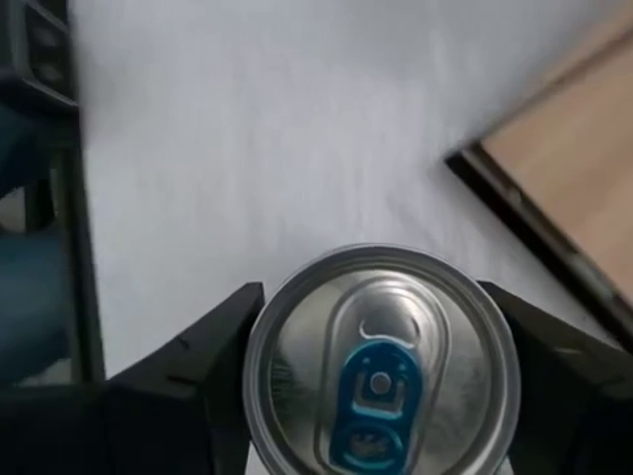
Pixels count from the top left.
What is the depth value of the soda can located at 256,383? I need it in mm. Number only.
80

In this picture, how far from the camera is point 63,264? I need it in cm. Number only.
25.3

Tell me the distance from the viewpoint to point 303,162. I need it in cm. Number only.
25.5

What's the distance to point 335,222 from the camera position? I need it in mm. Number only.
254

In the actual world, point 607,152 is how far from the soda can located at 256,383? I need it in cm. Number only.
21.7

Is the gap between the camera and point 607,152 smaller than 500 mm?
Yes.

